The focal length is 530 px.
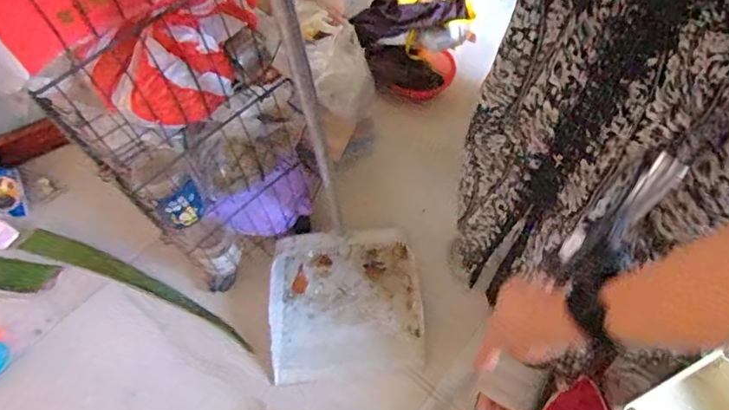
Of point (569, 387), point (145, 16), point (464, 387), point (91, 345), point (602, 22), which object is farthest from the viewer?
point (91, 345)

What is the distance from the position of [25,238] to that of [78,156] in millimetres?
199

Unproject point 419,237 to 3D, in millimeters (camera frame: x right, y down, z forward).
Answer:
(131, 74, 1205)

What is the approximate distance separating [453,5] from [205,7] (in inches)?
28.71

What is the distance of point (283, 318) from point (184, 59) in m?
0.568

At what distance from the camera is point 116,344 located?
3.497ft

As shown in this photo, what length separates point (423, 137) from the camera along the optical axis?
1258 mm

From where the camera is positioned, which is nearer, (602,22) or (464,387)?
(602,22)

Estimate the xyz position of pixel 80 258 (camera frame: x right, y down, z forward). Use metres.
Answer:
(-0.550, 0.104, 1.136)

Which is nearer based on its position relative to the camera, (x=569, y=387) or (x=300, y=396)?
(x=569, y=387)

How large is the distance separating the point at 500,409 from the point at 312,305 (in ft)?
1.285

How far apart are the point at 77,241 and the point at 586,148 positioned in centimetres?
103.8

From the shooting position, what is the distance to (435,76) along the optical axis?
126.6 cm

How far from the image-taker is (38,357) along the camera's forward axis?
41.70 inches

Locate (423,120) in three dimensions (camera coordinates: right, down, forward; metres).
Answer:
(0.148, -0.205, 1.263)

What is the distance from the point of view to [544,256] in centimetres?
62.0

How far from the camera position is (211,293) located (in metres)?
1.089

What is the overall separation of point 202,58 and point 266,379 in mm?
598

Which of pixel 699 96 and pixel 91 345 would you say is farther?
pixel 91 345

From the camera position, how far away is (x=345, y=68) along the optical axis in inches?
39.19

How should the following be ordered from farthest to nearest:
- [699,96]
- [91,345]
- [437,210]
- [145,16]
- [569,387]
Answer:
[437,210] → [91,345] → [569,387] → [145,16] → [699,96]

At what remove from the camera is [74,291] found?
3.635ft

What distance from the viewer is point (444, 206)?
121.3 centimetres
